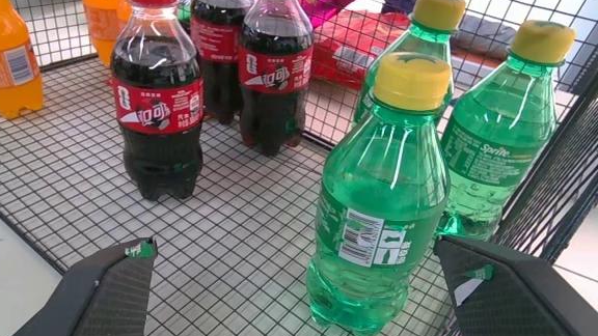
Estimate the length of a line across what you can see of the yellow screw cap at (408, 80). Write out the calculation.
Physical span ≈ 2.9 cm
Opposite edges: (375, 75), (447, 87)
Span in pixels = √((447 - 375)² + (87 - 75)²) = 73 px
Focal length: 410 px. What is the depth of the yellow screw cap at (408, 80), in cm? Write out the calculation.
Distance = focal length · physical span / span in pixels = 410 · 2.9 / 73 = 16.3 cm
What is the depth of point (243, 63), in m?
0.332
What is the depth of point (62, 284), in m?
0.073
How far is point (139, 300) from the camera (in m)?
0.092
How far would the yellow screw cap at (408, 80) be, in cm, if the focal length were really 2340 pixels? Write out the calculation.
Distance = focal length · physical span / span in pixels = 2340 · 2.9 / 73 = 93.0 cm
